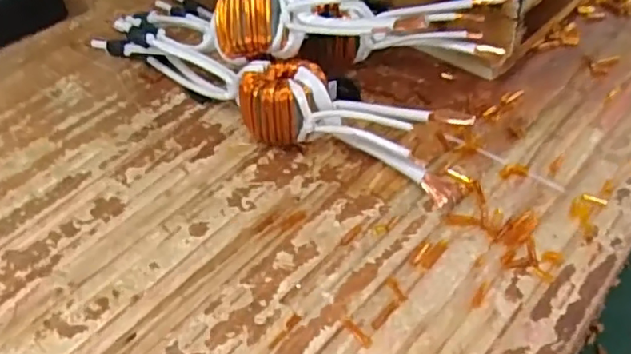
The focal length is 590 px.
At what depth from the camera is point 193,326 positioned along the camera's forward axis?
1.476 feet

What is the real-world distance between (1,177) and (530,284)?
500 mm

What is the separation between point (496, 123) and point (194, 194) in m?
0.30

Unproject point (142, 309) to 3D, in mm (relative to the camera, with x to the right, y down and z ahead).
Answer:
(-137, 105, 467)

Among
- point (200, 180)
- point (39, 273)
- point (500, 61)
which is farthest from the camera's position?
point (500, 61)

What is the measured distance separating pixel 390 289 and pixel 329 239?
0.231ft

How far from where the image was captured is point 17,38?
30.23 inches

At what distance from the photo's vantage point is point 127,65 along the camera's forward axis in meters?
0.70

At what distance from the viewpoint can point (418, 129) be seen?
1.896 feet

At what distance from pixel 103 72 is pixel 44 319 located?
1.084 ft

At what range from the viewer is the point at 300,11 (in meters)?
0.55

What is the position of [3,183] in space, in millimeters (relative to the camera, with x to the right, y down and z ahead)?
(-307, 6, 581)

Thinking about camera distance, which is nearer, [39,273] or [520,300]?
[520,300]

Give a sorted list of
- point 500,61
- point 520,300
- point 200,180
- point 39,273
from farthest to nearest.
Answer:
point 500,61 > point 200,180 > point 39,273 > point 520,300

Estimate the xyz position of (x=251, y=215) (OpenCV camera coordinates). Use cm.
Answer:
(-5.7, 3.4, 52.4)

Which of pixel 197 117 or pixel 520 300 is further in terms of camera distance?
pixel 197 117

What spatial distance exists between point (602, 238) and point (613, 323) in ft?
2.97

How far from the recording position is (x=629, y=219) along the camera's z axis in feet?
1.60

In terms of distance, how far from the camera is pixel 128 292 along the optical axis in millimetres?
477

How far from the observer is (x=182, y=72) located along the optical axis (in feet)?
2.17

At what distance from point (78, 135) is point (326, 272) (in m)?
0.32

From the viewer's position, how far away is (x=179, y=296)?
0.47 m

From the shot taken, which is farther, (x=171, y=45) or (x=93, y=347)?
(x=171, y=45)
